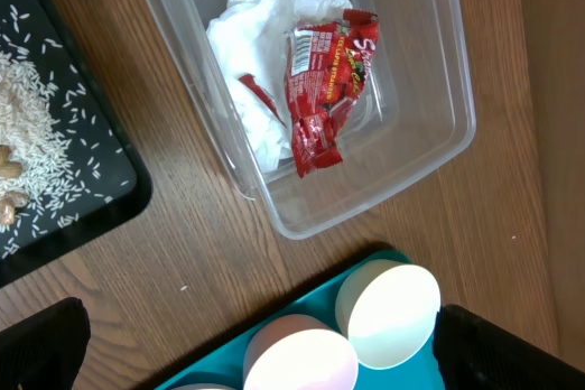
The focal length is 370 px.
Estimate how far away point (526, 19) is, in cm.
41.7
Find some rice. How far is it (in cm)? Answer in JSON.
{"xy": [8, 120], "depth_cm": 25.5}
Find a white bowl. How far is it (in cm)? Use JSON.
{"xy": [389, 294], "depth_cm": 37.0}
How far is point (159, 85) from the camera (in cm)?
29.5
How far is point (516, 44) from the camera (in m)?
0.423
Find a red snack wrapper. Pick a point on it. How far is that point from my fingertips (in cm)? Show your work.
Where the fingertips would meet: pixel (258, 318), depth ≈ 9.5 cm
Red snack wrapper: pixel (334, 46), depth ≈ 27.0 cm
Ahead = object depth − fingertip depth = 27.0 − 9.5 = 17.5 cm
Right of the fingertips ≈ 5.4 cm
Down from the fingertips ≈ -14.0 cm
Straight-line distance = √(ahead² + right² + down²) = √(17.5² + 5.4² + (-14.0)²) = 23.1 cm
